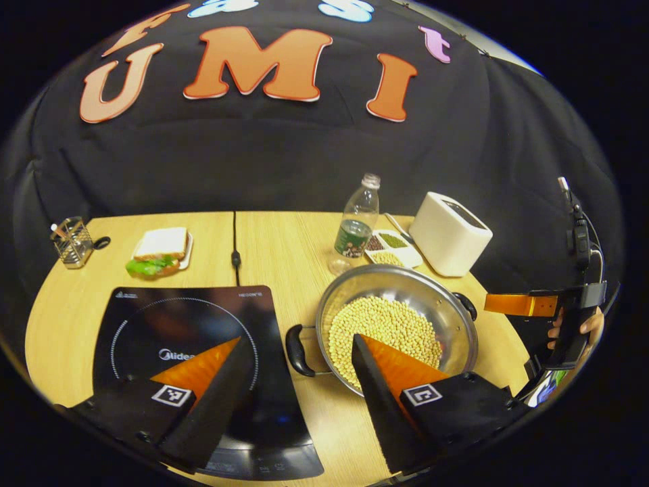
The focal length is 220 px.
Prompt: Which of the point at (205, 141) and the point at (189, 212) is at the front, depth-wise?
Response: the point at (205, 141)

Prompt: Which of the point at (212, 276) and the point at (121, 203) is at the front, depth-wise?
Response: the point at (212, 276)

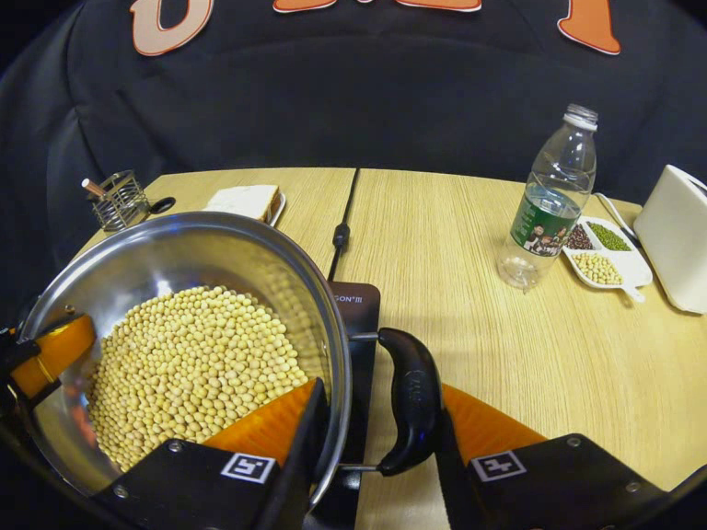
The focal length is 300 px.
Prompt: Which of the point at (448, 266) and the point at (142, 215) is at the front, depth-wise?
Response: the point at (448, 266)

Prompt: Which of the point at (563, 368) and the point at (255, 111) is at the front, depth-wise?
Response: the point at (563, 368)

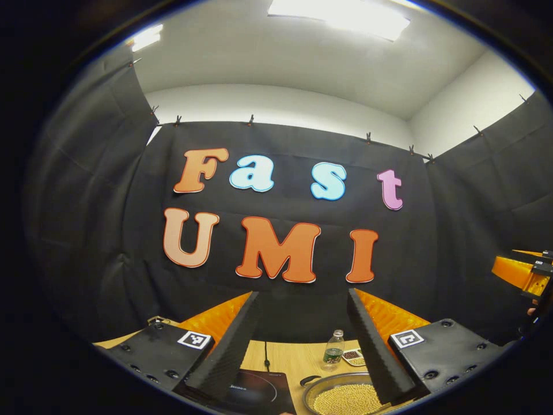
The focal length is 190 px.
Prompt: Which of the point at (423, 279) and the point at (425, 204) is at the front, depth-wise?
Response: the point at (423, 279)

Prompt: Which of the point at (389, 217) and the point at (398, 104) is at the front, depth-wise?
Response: the point at (389, 217)

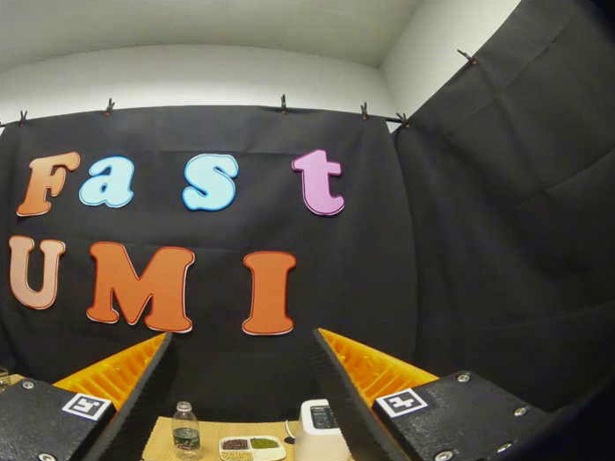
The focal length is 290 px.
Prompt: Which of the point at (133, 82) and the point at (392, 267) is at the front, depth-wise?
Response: the point at (392, 267)

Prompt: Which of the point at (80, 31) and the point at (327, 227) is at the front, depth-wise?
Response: the point at (327, 227)

